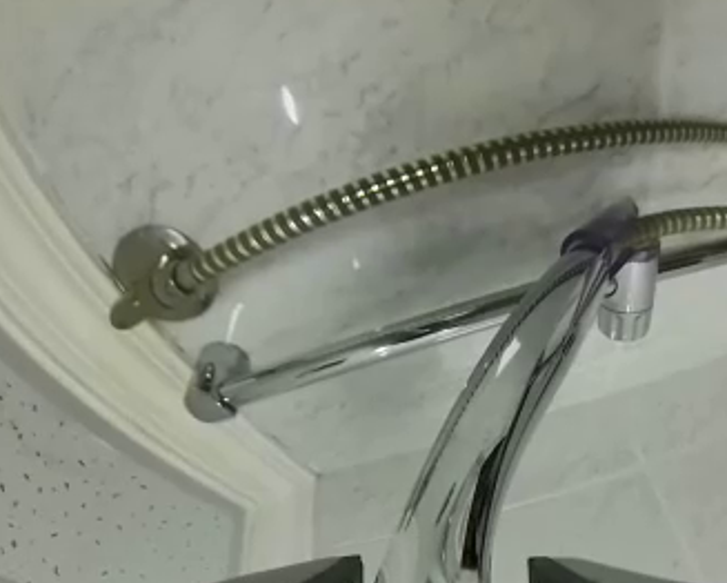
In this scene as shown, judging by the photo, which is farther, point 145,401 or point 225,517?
point 225,517

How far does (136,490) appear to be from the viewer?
234mm

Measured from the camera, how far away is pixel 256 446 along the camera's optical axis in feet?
1.102

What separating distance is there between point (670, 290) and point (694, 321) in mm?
82

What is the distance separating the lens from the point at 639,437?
27.6 cm

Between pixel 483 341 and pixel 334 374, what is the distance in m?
0.141

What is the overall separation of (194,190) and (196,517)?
28.6 centimetres

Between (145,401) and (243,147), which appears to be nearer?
(243,147)

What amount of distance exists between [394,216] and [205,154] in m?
0.120

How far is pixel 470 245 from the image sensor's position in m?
0.235

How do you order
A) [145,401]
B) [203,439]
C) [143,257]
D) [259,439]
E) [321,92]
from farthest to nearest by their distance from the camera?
1. [259,439]
2. [203,439]
3. [145,401]
4. [143,257]
5. [321,92]

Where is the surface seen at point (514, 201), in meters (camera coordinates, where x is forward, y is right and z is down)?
(0.216, 0.097, -0.064)

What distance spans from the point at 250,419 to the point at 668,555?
44.8 centimetres

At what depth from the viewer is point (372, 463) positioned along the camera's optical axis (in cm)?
38.8

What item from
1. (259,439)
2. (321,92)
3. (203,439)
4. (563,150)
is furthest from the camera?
(259,439)

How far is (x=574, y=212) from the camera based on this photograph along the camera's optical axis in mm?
216

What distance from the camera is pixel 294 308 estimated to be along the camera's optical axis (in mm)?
263

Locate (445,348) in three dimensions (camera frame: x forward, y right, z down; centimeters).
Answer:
(28.9, 7.2, 4.8)

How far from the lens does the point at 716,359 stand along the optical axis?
302mm

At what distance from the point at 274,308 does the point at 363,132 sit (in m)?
0.138

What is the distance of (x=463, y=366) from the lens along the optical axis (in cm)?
30.3

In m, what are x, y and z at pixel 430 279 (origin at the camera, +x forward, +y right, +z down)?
(0.250, 0.048, -0.010)

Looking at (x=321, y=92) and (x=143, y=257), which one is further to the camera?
(x=143, y=257)
